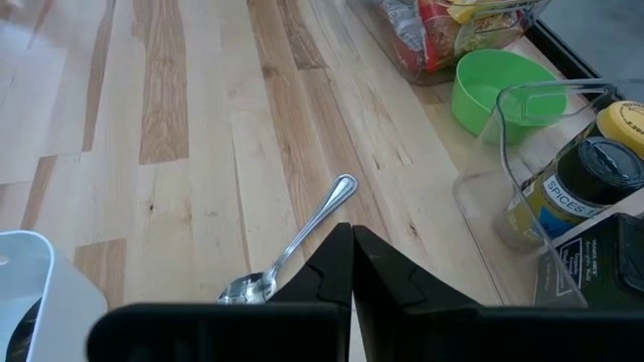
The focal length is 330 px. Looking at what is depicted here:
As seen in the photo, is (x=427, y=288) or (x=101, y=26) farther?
(x=101, y=26)

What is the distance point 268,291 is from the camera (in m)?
0.246

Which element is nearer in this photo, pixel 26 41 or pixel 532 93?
pixel 532 93

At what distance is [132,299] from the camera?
9.56 inches

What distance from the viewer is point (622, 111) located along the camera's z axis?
0.768 feet

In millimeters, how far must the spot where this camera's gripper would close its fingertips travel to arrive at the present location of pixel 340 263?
35

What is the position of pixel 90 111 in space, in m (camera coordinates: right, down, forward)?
(-0.246, -0.077, 0.341)

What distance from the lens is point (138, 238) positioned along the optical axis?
269 millimetres

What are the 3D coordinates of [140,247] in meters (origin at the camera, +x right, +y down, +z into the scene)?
(-0.149, 0.052, 0.265)

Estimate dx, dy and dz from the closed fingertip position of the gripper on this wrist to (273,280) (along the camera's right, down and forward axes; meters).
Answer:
(-0.050, 0.057, 0.148)

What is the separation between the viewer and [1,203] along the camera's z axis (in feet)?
0.904

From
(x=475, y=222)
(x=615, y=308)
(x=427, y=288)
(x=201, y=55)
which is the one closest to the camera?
(x=427, y=288)

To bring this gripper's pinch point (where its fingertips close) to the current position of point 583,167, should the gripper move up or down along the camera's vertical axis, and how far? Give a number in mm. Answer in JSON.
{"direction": "up", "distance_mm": 30}

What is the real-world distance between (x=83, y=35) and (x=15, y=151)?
188 millimetres

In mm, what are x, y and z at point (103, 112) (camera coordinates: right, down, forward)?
(-232, -76, 341)

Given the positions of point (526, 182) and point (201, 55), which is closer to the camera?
point (526, 182)

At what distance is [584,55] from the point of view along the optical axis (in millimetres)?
439

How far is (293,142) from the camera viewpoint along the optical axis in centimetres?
34.0

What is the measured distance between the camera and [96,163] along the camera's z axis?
30.6cm

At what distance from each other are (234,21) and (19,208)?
333 mm

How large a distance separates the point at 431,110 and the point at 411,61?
0.067 m

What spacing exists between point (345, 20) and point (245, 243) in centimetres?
36.8

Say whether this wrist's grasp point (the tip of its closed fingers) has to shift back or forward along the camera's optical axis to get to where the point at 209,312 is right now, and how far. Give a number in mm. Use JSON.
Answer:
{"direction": "back", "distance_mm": 74}

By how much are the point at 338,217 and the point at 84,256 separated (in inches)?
8.23

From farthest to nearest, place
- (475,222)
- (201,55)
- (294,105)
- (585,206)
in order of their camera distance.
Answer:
(201,55), (294,105), (475,222), (585,206)

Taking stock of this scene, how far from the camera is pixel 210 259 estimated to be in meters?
0.264

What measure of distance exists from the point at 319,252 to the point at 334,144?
0.883 ft
